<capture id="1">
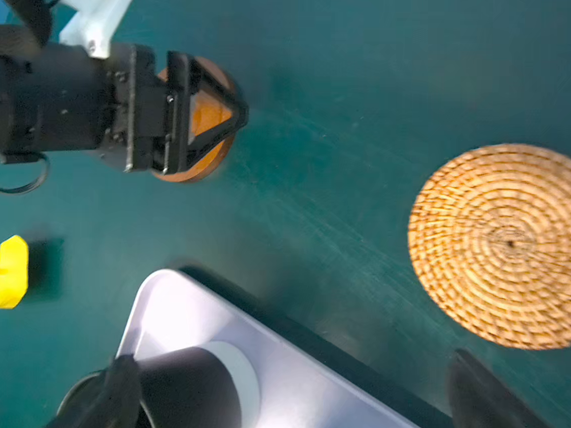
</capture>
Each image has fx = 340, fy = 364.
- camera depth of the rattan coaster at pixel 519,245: 0.196 metres
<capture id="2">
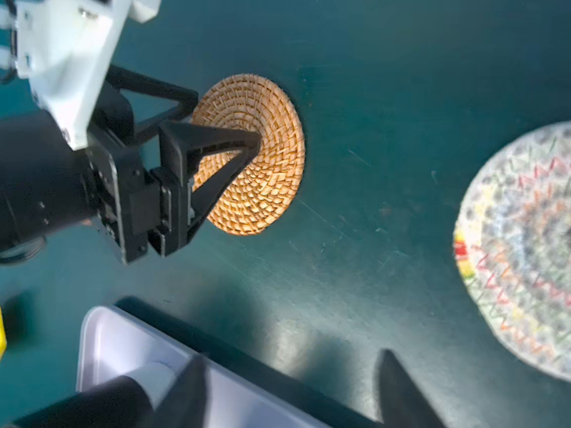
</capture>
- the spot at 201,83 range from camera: 0.257 metres
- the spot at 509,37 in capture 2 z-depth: 0.159 metres
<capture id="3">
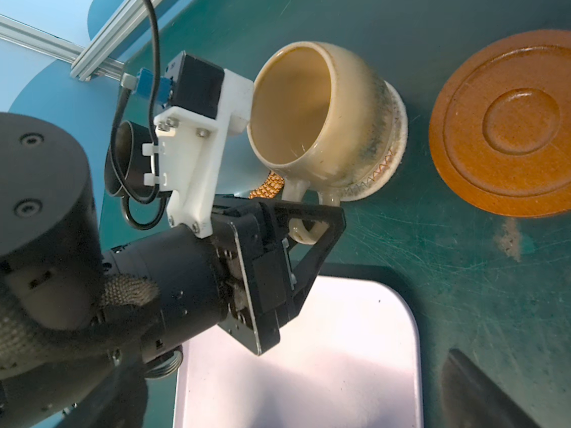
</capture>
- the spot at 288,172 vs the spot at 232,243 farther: the spot at 288,172
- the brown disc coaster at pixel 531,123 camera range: 0.207 metres
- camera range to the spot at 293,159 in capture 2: 0.221 metres
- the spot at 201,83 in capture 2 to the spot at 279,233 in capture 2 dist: 0.126 metres
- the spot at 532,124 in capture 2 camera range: 0.159 metres
